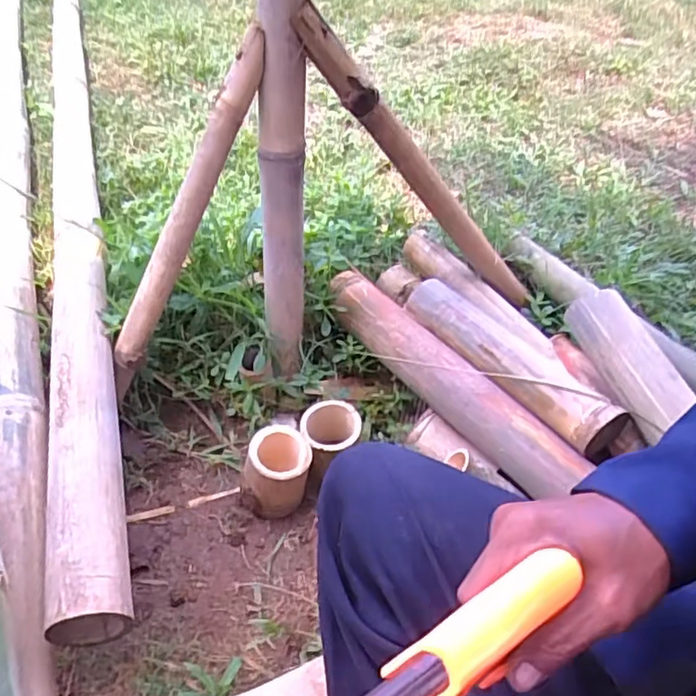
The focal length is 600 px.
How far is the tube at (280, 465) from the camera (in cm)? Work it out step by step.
Edge pixels: (276, 423), (276, 518)
Real size ≈ 12.4 cm
Size in pixels = 518 - 423 = 95 px
Depth = focal length × real size / size in pixels = 600 × 12.4 / 95 = 78.3 cm
